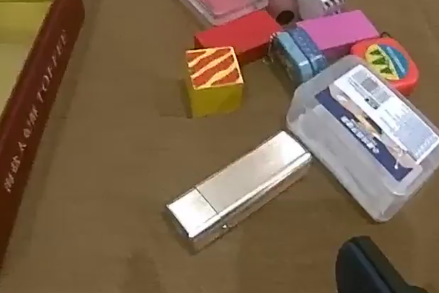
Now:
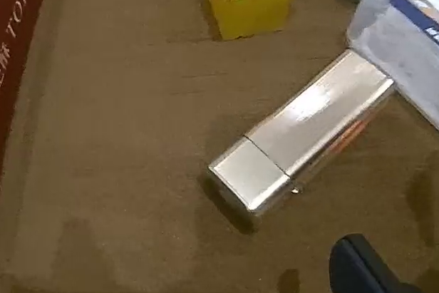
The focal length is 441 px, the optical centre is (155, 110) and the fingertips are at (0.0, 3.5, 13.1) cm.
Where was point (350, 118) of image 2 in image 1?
[274, 179]
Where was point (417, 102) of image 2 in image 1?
[335, 171]
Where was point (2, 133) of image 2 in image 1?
[26, 170]
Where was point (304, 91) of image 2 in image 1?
[244, 158]
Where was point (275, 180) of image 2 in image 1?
[210, 219]
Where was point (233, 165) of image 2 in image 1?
[183, 206]
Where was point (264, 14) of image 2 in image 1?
[225, 100]
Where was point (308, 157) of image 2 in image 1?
[237, 204]
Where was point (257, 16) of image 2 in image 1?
[220, 100]
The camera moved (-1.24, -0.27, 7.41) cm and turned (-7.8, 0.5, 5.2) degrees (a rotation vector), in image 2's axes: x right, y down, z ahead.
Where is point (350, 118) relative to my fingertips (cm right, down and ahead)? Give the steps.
Match in image 1: (274, 179)
Lens distortion: too large to triangulate
Depth by eye ≈ 16.3 cm
Right of the camera ≈ 7.7 cm
Down from the camera ≈ 0.3 cm
Offset = (right, down, depth) - fingertips = (7.7, 0.3, 16.3) - (0.0, 3.5, 13.1) = (7.7, -3.2, 3.2) cm
Between the fingers? no
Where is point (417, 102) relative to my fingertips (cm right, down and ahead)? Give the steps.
Match in image 1: (335, 171)
Lens distortion: too large to triangulate
Depth by eye ≈ 17.2 cm
Right of the camera ≈ 11.7 cm
Down from the camera ≈ -0.4 cm
Offset = (right, down, depth) - fingertips = (11.7, -0.4, 17.2) - (0.0, 3.5, 13.1) = (11.7, -3.9, 4.1) cm
Between the fingers? no
